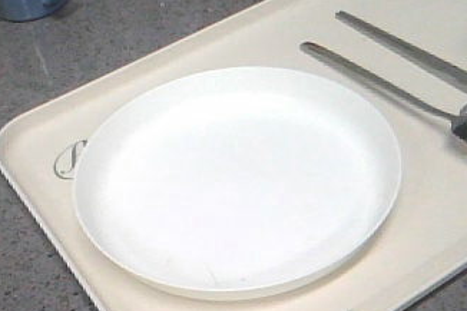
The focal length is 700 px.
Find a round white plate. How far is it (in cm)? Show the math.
Position in the image: (235, 182)
Endpoints: (75, 183), (398, 183)
Span in the image = 398 - 75 = 323 px
Physical span: about 18.0 cm
Depth = focal length * physical span / span in the image = 700 * 18.0 / 323 = 39.0 cm
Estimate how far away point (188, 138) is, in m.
0.442
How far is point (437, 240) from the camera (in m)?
0.362
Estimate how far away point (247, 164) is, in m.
0.418
